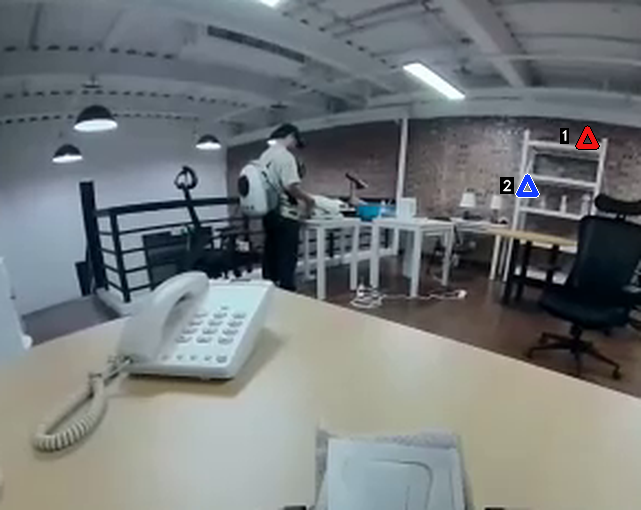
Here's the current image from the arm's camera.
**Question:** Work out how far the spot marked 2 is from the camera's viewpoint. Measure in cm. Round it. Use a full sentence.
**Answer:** The spot marked 2 appears at a camera distance of 413 cm.

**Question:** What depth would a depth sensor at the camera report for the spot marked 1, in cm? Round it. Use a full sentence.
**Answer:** The image puts the spot marked 1 at a depth of 374 cm.

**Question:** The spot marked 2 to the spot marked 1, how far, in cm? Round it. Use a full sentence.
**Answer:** Taking depth into account, the spot marked 2 and the spot marked 1 are 109 cm apart.

